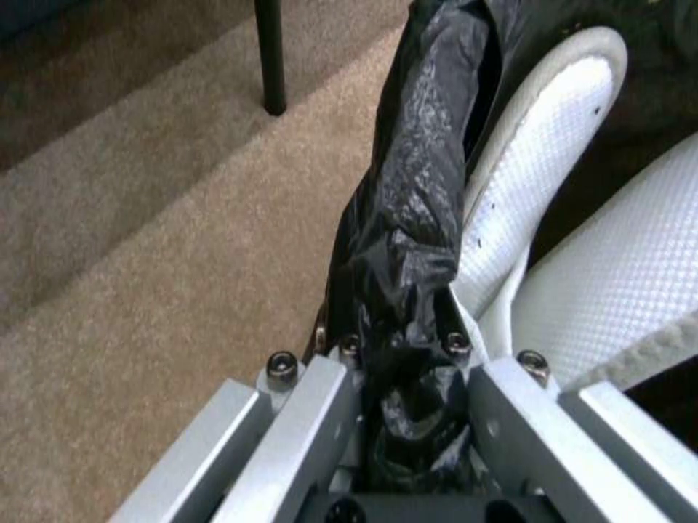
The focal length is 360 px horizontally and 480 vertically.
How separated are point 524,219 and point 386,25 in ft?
1.306

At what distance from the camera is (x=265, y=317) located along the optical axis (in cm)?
34.8

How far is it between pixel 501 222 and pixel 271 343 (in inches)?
9.32

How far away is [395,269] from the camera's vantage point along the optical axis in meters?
0.109

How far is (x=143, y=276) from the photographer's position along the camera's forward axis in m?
0.346

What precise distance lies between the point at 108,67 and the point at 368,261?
0.453m

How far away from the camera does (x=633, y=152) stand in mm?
174

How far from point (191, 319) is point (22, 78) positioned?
29.8 centimetres

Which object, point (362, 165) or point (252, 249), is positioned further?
point (362, 165)

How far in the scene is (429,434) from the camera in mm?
90

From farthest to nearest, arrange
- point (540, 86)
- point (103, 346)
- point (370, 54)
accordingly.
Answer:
point (370, 54), point (103, 346), point (540, 86)

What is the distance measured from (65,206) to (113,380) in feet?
0.494

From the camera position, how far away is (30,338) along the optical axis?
12.50 inches

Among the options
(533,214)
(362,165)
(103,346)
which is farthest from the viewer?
(362,165)

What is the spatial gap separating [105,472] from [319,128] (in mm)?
329

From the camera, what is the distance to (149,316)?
1.100 ft

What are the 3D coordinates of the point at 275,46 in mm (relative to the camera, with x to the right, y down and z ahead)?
(-74, -163, 360)

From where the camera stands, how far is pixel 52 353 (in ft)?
1.036

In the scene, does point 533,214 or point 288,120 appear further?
point 288,120

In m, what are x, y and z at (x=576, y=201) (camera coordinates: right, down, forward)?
(0.123, -0.024, 0.191)

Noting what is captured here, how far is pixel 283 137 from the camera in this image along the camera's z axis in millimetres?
414

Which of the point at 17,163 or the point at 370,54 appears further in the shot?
the point at 370,54

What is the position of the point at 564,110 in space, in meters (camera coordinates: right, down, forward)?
(0.092, -0.048, 0.151)
